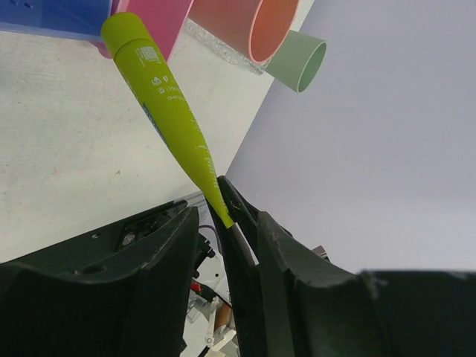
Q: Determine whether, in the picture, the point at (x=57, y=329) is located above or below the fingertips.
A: Below
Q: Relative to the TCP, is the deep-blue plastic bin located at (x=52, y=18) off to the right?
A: No
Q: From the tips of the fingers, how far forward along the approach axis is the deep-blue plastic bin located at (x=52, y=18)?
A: 119 millimeters
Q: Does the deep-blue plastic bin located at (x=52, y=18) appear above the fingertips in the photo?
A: Yes
